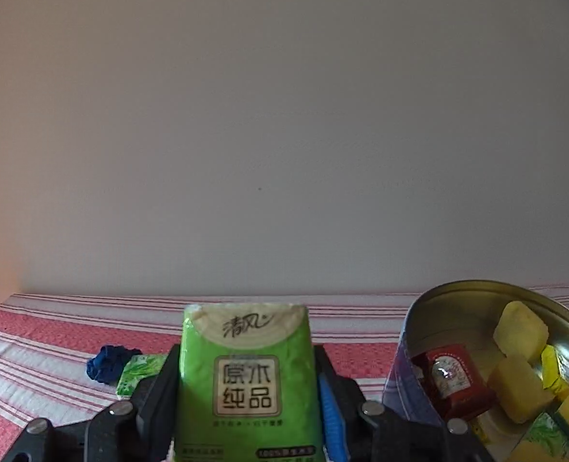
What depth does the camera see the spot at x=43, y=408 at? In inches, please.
6.3 in.
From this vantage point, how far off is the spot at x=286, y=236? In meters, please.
0.367 m.
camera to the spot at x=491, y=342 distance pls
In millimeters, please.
258 mm.
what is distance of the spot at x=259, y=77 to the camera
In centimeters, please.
30.6 cm.
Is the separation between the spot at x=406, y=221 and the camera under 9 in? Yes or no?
No.
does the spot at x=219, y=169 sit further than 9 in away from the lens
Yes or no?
Yes.
